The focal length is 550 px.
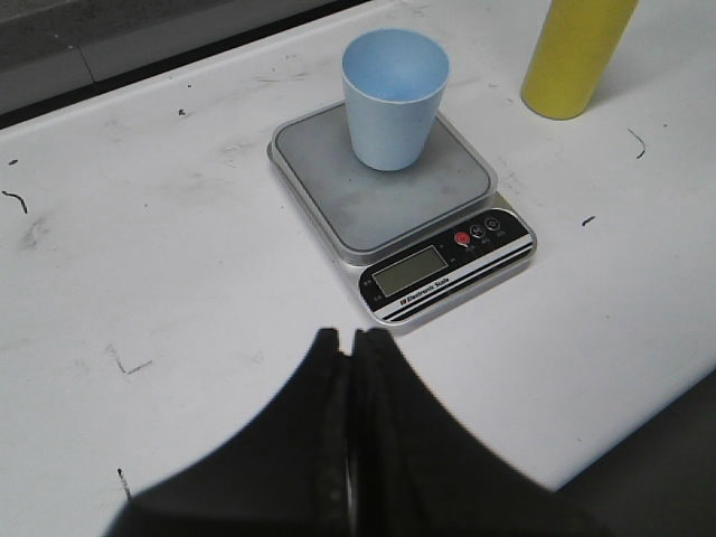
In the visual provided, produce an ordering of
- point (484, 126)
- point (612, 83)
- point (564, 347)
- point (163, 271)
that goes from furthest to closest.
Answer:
point (612, 83), point (484, 126), point (163, 271), point (564, 347)

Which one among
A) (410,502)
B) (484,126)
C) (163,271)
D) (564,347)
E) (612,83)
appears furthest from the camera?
(612,83)

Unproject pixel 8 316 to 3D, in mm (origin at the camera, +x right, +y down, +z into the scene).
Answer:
(-252, 52, 397)

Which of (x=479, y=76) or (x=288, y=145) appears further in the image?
(x=479, y=76)

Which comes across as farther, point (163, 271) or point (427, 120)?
point (163, 271)

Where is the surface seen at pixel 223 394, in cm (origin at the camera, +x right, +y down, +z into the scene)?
(-9.1, 10.1, 36.9)

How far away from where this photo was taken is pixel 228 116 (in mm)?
512

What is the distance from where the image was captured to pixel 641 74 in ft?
1.835

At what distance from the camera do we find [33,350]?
38.3cm

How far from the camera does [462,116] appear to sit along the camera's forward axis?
1.707 feet

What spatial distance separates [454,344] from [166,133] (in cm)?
31.5

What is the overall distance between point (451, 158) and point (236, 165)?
0.185 metres

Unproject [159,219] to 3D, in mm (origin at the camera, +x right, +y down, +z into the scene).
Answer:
(-162, -19, 446)

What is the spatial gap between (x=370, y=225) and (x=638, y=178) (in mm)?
251

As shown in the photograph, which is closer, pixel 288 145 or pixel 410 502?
pixel 410 502

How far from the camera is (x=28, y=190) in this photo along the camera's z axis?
45.9cm

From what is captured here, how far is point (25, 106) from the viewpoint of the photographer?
0.509m

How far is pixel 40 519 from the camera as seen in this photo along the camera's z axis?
0.326 metres

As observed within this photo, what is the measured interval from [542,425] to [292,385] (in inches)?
12.36

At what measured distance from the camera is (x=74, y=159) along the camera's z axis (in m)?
0.479

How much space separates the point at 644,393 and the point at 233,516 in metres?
0.390

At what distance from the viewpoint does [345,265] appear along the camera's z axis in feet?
1.325

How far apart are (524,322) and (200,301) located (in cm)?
23.8
